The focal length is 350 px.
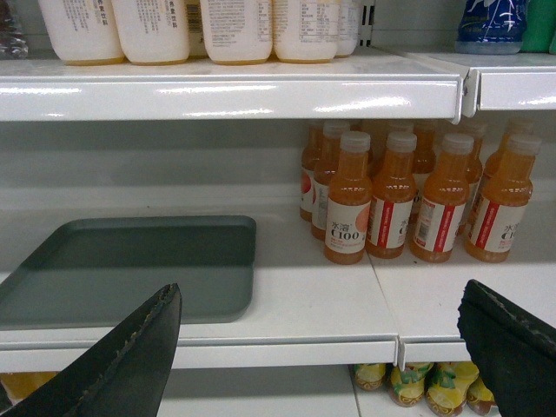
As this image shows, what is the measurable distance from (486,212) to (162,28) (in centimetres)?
48.4

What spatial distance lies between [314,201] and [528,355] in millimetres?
509

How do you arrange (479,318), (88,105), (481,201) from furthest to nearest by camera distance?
(481,201), (88,105), (479,318)

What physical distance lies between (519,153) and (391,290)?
254 millimetres

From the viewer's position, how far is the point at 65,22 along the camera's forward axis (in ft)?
1.015

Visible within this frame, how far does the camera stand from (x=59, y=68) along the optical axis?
0.323 m

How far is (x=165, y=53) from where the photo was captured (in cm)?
32.5

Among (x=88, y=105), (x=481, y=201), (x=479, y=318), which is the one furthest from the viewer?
(x=481, y=201)

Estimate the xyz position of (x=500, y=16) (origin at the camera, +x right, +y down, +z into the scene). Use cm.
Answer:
(24.4, -22.6, 39.3)

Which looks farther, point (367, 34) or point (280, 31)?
point (367, 34)

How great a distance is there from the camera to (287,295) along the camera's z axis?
474 millimetres

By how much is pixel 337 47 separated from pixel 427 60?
0.335ft

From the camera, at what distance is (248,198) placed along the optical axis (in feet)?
2.257

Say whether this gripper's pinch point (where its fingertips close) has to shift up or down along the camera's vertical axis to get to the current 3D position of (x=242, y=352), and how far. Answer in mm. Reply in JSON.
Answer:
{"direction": "down", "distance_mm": 137}

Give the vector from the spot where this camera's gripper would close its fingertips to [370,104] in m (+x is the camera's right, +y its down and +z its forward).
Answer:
(0.061, -0.114, 0.183)

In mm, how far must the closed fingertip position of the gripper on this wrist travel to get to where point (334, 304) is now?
378

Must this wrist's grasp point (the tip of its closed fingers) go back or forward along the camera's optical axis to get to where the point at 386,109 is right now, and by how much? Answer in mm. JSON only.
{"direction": "forward", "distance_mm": 185}

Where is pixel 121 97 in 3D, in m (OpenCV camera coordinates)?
(-0.130, -0.094, 0.276)

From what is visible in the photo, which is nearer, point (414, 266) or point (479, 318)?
point (479, 318)

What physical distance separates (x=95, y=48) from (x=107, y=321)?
1.013 ft

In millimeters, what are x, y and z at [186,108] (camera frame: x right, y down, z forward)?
(-80, -87, 281)

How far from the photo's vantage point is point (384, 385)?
0.658 meters

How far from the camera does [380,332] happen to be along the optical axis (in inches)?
16.61

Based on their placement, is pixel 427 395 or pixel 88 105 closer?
pixel 88 105

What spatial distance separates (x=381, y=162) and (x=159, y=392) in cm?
49.6

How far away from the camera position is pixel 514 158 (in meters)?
0.476

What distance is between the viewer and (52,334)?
419 mm
